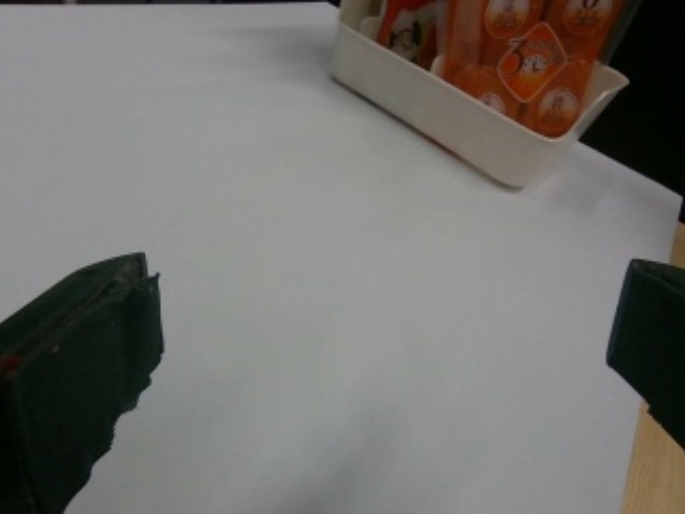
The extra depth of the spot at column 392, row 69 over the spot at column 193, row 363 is 0.206 m.
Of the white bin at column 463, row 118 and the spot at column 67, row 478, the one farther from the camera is the white bin at column 463, row 118.
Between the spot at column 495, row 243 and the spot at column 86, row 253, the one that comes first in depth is the spot at column 86, row 253.
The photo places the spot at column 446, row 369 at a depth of 0.214 m.
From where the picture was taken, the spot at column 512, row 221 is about 0.339 m away.
